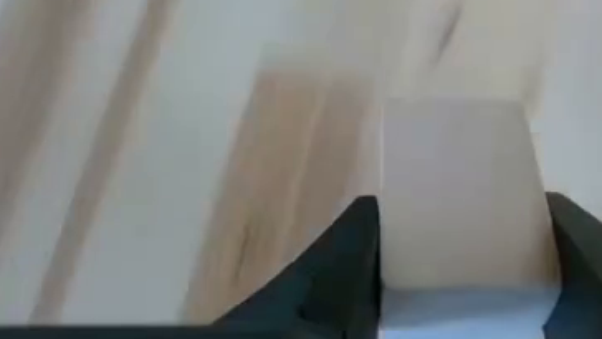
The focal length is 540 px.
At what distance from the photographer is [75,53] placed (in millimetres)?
188

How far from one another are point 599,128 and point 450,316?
108 mm

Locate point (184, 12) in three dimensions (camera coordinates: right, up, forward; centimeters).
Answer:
(-3.8, 5.2, 18.4)

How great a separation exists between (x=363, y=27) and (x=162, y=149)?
76mm

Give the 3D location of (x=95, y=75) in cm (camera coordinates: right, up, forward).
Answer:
(-6.6, 3.1, 18.7)

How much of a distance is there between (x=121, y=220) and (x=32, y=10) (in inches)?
3.02

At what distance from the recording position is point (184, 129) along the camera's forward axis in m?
0.181

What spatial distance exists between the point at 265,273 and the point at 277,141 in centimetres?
4.1

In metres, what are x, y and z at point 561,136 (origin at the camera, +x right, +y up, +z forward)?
(0.084, 0.010, 0.163)

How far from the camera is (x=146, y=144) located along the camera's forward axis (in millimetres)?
182

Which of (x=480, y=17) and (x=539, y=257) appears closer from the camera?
(x=539, y=257)

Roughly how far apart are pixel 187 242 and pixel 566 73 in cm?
13.4

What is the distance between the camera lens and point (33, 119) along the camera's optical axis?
7.41 inches

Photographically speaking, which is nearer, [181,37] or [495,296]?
[495,296]

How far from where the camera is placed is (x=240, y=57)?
180 millimetres

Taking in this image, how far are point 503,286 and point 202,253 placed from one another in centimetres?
11.1

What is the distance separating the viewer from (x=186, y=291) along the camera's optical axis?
0.177 metres

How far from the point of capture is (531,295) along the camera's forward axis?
0.261 ft

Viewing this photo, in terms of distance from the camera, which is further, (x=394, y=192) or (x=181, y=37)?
(x=181, y=37)

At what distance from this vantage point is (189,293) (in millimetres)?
177

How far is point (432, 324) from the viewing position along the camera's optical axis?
0.093 metres
